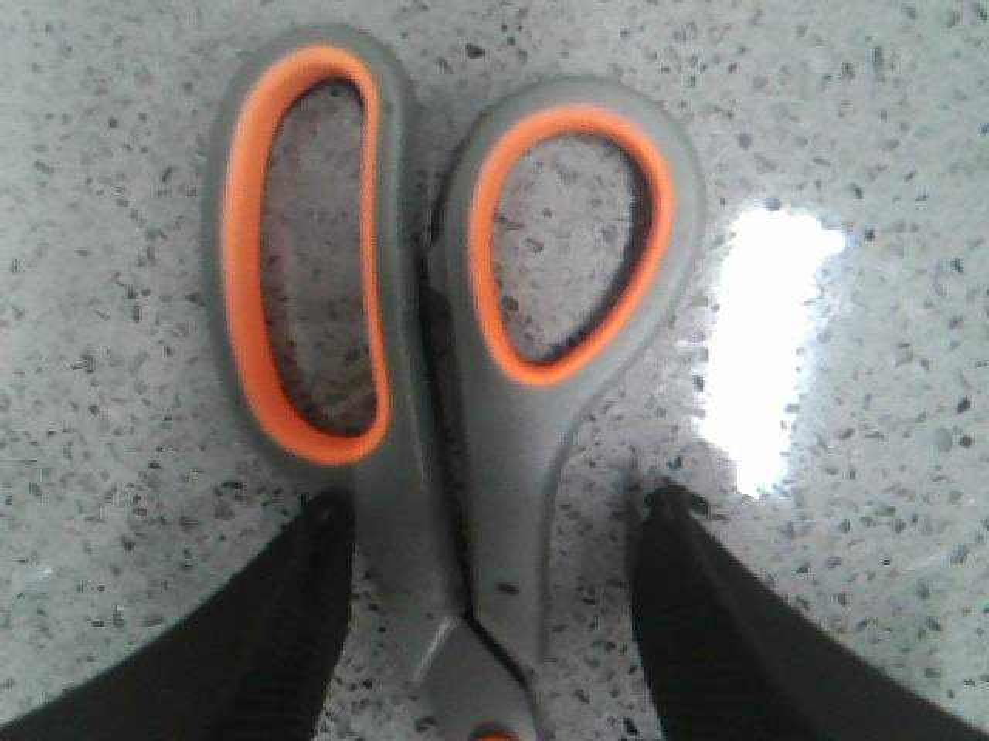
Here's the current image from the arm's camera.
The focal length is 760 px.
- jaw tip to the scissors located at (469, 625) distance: 17 mm
